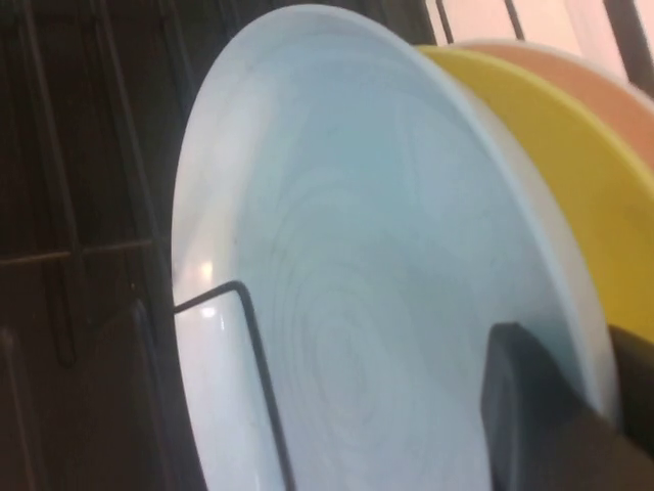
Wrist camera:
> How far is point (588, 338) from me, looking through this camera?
0.101 m.
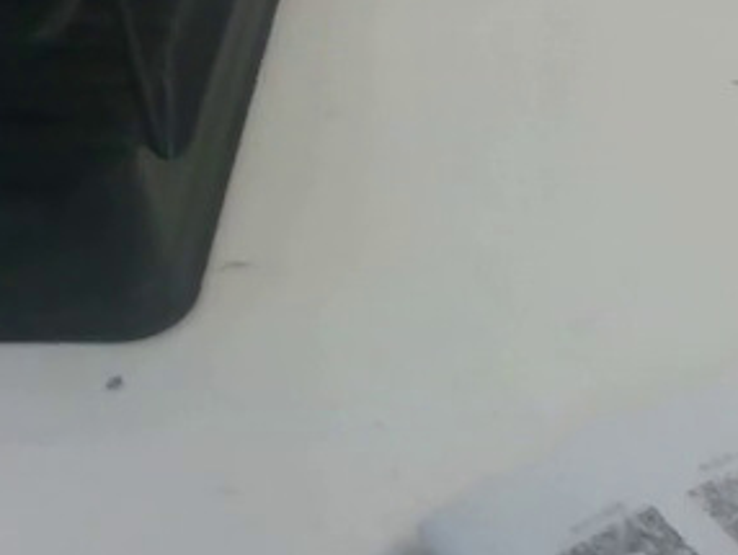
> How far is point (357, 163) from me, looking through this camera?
0.414 m.
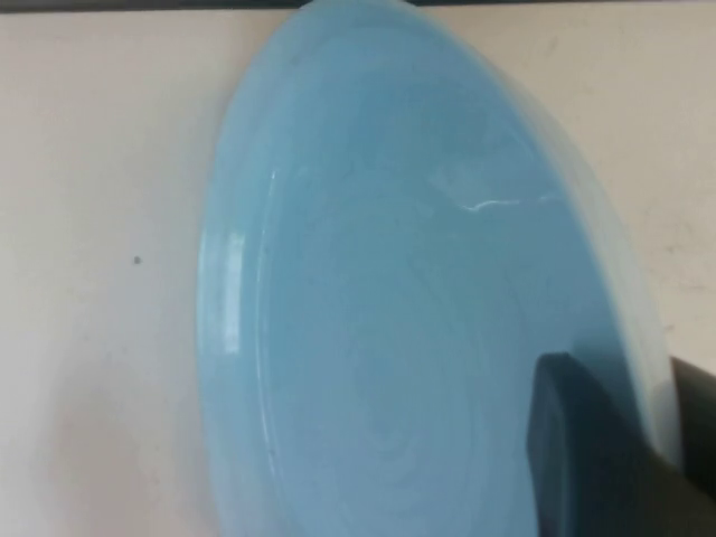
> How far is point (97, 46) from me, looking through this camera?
0.333 m.
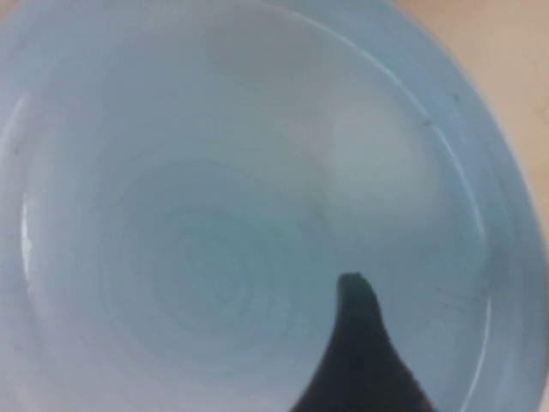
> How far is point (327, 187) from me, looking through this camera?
0.160 m.
